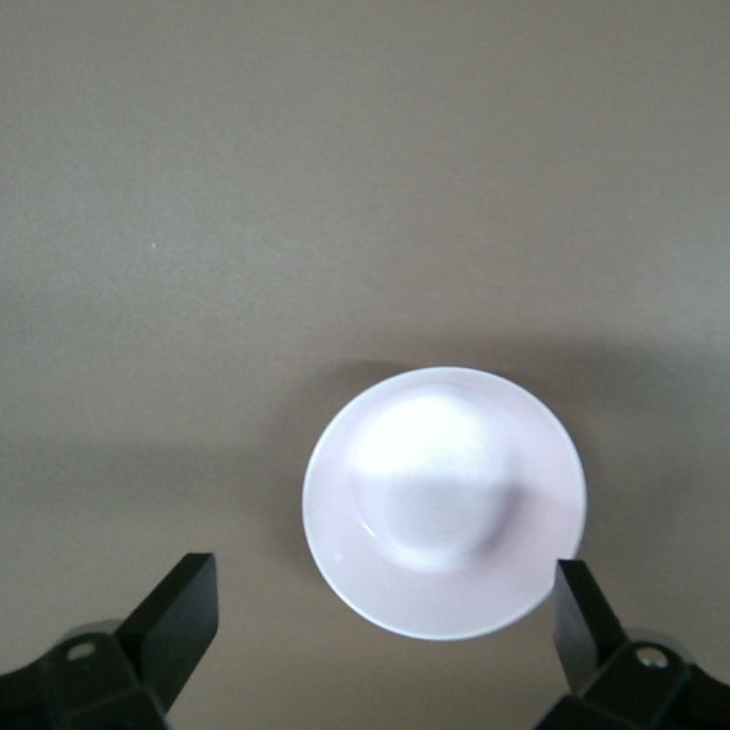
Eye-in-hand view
**Question:** Could you tell me the width of the white bowl? Roughly is fine. Spell it out.
**Answer:** five inches

